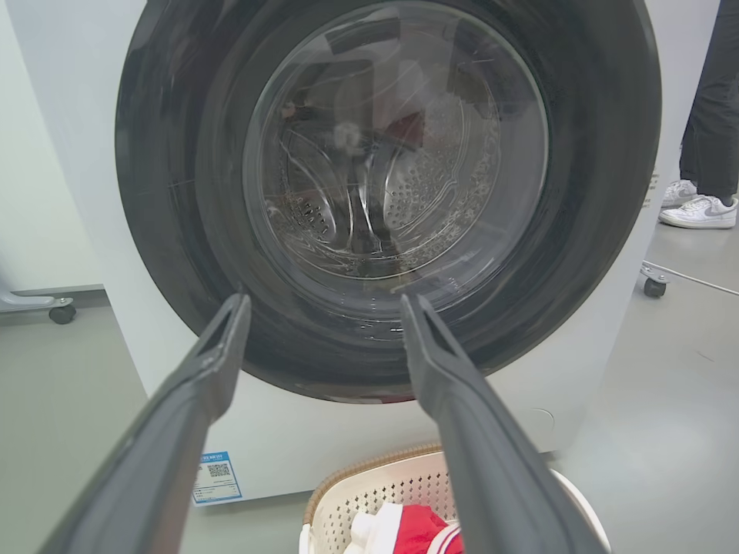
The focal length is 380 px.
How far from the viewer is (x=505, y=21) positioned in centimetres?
32.7

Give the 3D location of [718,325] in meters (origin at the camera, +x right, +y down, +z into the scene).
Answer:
(0.919, 0.130, 1.065)

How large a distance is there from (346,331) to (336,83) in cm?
25.1

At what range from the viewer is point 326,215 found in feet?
1.357

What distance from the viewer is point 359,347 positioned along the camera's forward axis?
432 millimetres

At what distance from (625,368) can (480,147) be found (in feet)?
2.456

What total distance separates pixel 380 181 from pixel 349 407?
11.25 inches

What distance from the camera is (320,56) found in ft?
1.053

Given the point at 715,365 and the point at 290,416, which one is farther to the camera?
the point at 715,365

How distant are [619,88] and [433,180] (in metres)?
0.179

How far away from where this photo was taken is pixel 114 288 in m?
0.357

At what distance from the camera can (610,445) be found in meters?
0.709

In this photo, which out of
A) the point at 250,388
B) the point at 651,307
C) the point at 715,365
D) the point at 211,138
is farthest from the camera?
the point at 651,307

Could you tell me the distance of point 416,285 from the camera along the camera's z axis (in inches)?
18.01

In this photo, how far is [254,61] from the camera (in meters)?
0.294

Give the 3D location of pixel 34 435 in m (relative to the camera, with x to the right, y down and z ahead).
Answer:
(-0.672, 0.319, 0.651)

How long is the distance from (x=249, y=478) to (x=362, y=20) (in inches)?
22.66

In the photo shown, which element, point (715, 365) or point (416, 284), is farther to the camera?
point (715, 365)

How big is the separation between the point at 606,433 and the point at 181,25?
2.900ft

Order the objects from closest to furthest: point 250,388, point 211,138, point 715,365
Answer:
point 211,138, point 250,388, point 715,365

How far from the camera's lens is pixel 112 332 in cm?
96.4

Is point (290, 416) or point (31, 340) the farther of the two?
point (31, 340)

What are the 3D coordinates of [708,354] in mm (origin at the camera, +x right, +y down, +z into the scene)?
(807, 185, 959)
